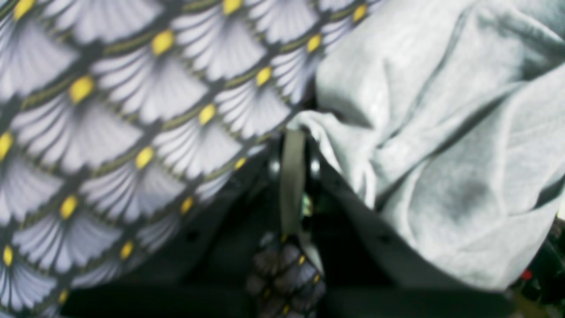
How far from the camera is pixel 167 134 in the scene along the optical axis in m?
0.087

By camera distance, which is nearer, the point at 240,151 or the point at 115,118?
the point at 115,118

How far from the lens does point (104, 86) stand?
7.4 cm

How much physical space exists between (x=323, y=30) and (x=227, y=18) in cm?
4.0

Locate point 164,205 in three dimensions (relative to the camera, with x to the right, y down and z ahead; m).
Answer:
(-0.049, 0.017, 0.095)

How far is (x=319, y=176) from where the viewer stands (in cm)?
8.8

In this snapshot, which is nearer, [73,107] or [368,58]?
[73,107]

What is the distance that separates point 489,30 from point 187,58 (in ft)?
0.534

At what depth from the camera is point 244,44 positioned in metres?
0.088

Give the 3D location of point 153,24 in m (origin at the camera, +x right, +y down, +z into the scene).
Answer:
(-0.042, -0.043, 0.074)

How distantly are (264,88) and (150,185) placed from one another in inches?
2.27

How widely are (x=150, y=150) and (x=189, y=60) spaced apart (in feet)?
0.115

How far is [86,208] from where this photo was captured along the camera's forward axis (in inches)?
3.30

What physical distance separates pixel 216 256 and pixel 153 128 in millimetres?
51

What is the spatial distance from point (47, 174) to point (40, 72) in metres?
0.032

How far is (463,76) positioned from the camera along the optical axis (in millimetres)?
133

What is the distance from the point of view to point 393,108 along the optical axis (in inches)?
4.56

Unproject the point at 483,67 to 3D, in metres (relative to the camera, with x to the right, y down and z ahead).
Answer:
(0.114, -0.055, 0.138)

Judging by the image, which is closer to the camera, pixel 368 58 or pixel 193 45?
pixel 193 45

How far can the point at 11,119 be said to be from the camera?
0.067 metres

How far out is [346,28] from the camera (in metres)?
0.104
